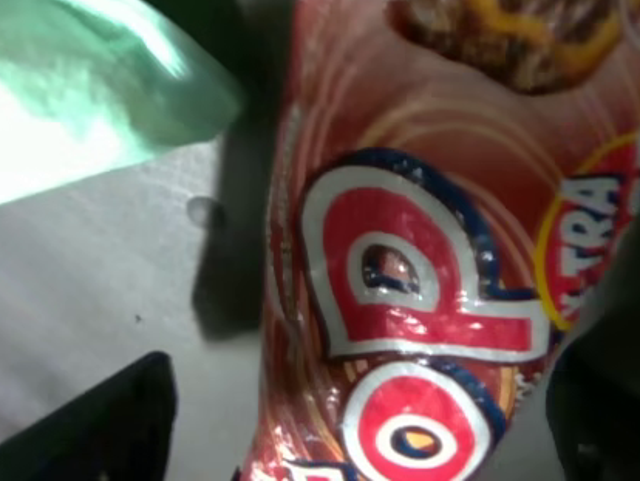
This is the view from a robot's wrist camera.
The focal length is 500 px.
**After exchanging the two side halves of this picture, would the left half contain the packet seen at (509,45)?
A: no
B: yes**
B

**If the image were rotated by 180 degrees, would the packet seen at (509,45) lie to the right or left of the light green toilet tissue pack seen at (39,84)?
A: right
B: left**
B

